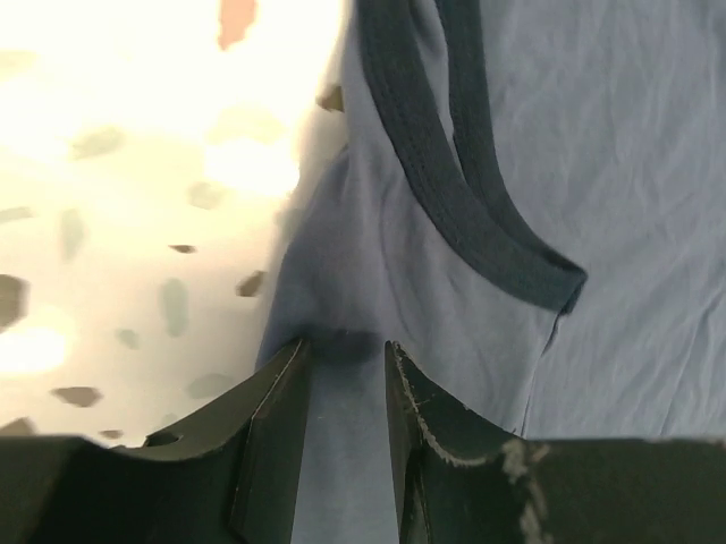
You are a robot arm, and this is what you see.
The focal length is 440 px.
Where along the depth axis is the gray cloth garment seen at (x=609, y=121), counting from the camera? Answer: 17.6cm
